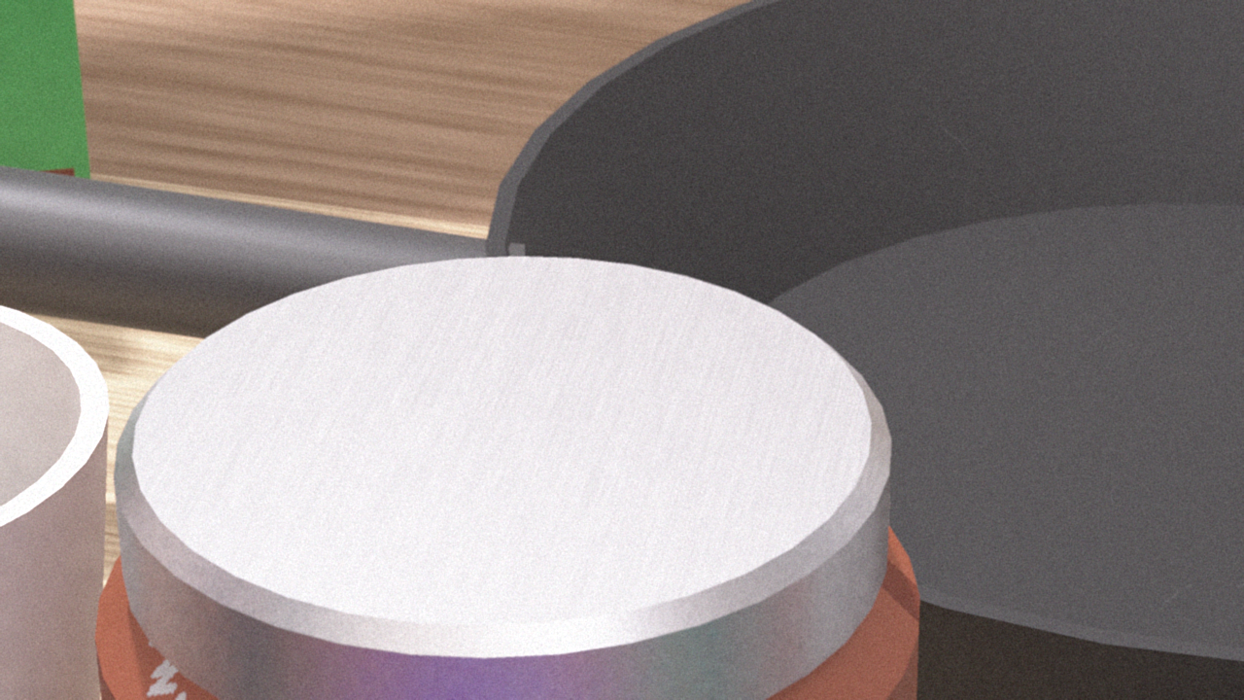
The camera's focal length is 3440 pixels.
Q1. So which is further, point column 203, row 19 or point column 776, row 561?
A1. Point column 203, row 19.

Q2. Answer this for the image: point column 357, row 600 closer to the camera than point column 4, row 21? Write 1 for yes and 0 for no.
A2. 1

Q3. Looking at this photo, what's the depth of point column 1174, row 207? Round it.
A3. 63 centimeters.

